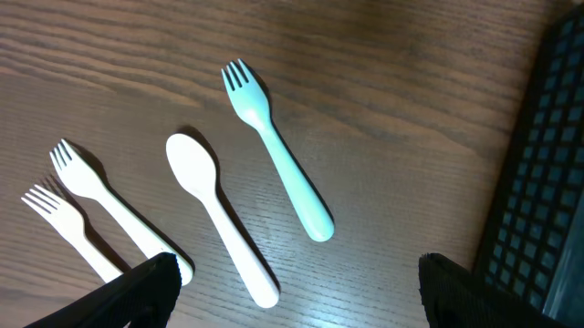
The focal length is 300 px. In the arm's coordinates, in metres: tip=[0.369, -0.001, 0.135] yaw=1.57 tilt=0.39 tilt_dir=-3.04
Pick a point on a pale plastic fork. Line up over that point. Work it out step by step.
Pale plastic fork: at (248, 98)
Where the gripper would land: (300, 196)
Error right in the image ≈ -0.040 m
Error up in the image ≈ 0.075 m
Image right, in the arm's axes = (cos(yaw), sin(yaw)) = (cos(1.57), sin(1.57)) = (0.001, 1.000)
Image up, in the arm's axes = (-sin(yaw), cos(yaw)) = (-1.000, 0.001)
Move = error right · image right + error up · image up = -0.040 · (0.001, 1.000) + 0.075 · (-1.000, 0.001) = (-0.075, -0.040) m
New position = tip + move = (0.369, -0.001) + (-0.075, -0.040) = (0.294, -0.041) m
Length of the move = √((-0.075)² + (-0.040)²) = 0.085 m
Lined up to begin with (within 0.02 m)? 0.085 ≥ 0.02, so no
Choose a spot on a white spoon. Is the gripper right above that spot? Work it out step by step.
White spoon: at (192, 162)
Where the gripper would land: (300, 196)
Error right in the image ≈ -0.086 m
Error up in the image ≈ 0.025 m
Image right, in the arm's axes = (cos(yaw), sin(yaw)) = (cos(1.57), sin(1.57)) = (0.001, 1.000)
Image up, in the arm's axes = (-sin(yaw), cos(yaw)) = (-1.000, 0.001)
Move = error right · image right + error up · image up = -0.086 · (0.001, 1.000) + 0.025 · (-1.000, 0.001) = (-0.025, -0.086) m
New position = tip + move = (0.369, -0.001) + (-0.025, -0.086) = (0.344, -0.087) m
Length of the move = √((-0.025)² + (-0.086)²) = 0.090 m
Lined up (within 0.02 m)? 0.090 ≥ 0.02, so no
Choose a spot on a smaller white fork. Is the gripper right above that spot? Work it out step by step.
Smaller white fork: at (56, 210)
Where the gripper would land: (300, 196)
Error right in the image ≈ -0.208 m
Error up in the image ≈ -0.017 m
Image right, in the arm's axes = (cos(yaw), sin(yaw)) = (cos(1.57), sin(1.57)) = (0.001, 1.000)
Image up, in the arm's axes = (-sin(yaw), cos(yaw)) = (-1.000, 0.001)
Move = error right · image right + error up · image up = -0.208 · (0.001, 1.000) + (-0.017) · (-1.000, 0.001) = (0.017, -0.208) m
New position = tip + move = (0.369, -0.001) + (0.017, -0.208) = (0.386, -0.209) m
Length of the move = √(0.017² + (-0.208)²) = 0.209 m
Lined up (within 0.02 m)? 0.209 ≥ 0.02, so no
